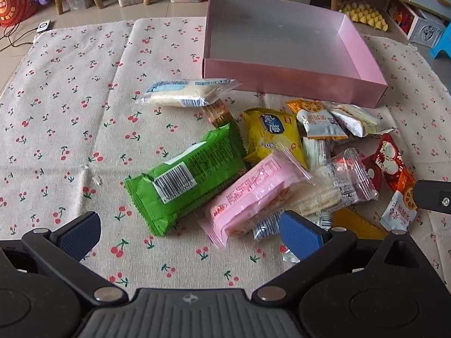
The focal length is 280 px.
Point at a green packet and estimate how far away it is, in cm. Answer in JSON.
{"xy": [176, 187], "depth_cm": 21.6}
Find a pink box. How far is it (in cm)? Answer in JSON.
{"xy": [285, 48], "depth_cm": 38.6}
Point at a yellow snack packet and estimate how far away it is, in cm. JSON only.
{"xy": [269, 126], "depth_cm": 27.1}
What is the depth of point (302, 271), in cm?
6.8
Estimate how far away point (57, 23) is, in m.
1.084
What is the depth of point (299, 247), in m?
0.108
